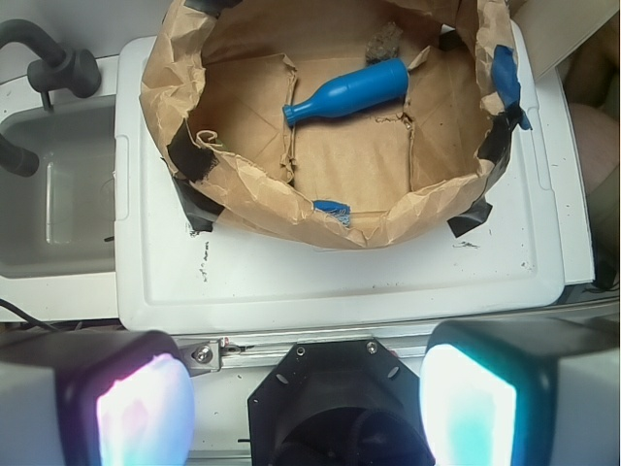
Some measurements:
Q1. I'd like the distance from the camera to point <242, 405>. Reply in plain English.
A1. From where the picture was taken, point <242, 405> is about 290 millimeters away.

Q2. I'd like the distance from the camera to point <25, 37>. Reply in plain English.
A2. From where the picture was taken, point <25, 37> is about 242 millimeters away.

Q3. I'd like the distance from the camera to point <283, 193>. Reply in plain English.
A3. From where the picture was taken, point <283, 193> is about 167 millimeters away.

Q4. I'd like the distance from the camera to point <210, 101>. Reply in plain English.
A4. From where the picture was taken, point <210, 101> is about 297 millimeters away.

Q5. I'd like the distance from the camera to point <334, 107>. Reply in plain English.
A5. From where the picture was taken, point <334, 107> is about 270 millimeters away.

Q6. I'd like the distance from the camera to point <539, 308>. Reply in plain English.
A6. From where the picture was taken, point <539, 308> is about 277 millimeters away.

